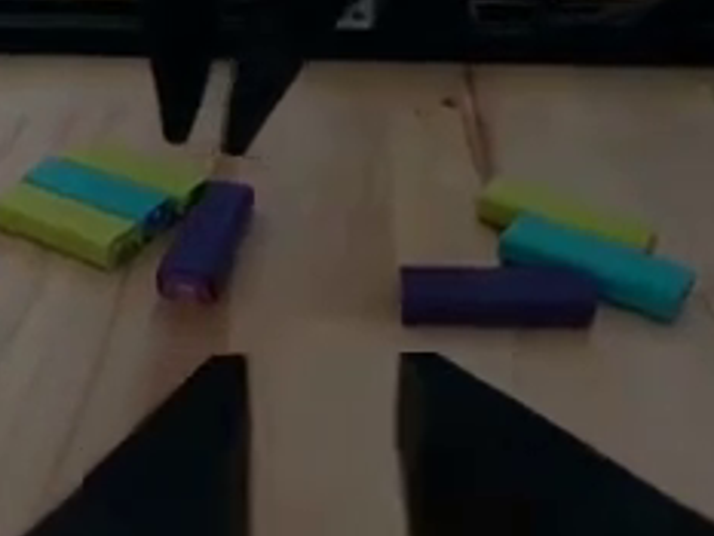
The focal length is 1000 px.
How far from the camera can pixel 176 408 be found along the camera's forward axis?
8.7cm

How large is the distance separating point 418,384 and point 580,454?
23 millimetres

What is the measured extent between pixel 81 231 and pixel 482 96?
0.265 m

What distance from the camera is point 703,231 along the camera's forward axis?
47.3cm

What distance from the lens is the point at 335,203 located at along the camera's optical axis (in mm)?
483

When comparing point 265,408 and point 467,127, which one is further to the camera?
point 467,127

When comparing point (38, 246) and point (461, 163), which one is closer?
point (38, 246)

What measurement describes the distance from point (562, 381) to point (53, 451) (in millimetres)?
187

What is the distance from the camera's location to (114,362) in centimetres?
37.7

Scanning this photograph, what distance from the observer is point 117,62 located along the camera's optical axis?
2.024 ft

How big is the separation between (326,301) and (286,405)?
0.214ft

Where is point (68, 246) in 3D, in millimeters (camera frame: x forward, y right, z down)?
(433, -129, -9)

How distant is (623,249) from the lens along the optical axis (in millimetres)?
428

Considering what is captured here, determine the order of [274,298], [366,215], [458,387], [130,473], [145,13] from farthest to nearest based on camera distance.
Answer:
[366,215] → [274,298] → [145,13] → [458,387] → [130,473]

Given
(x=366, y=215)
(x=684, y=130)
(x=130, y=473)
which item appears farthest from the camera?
(x=684, y=130)

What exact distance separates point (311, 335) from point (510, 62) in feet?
0.989

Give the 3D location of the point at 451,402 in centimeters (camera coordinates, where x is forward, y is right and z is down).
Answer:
(9.3, 0.8, 1.2)

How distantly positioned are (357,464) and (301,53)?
140mm

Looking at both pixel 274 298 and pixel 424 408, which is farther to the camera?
pixel 274 298

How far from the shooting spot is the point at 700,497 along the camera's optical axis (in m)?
0.337

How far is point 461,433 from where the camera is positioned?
86 millimetres

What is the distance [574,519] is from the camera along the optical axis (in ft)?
0.232

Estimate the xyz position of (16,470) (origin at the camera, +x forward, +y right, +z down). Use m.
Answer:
(0.329, -0.116, 0.069)
